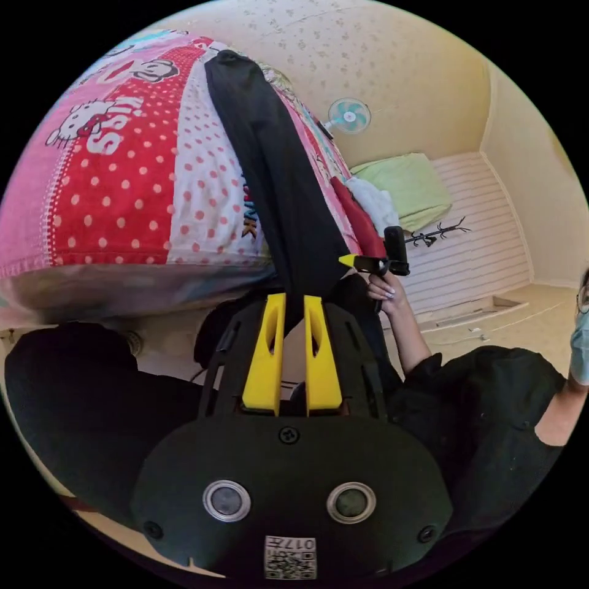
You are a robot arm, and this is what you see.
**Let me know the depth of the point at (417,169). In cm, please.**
141.1 cm

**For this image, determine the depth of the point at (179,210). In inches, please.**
5.0 in

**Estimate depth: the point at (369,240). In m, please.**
0.609 m

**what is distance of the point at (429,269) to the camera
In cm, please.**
186.6 cm

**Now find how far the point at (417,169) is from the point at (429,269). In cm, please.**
129.1 cm

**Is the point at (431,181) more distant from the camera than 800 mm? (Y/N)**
Y

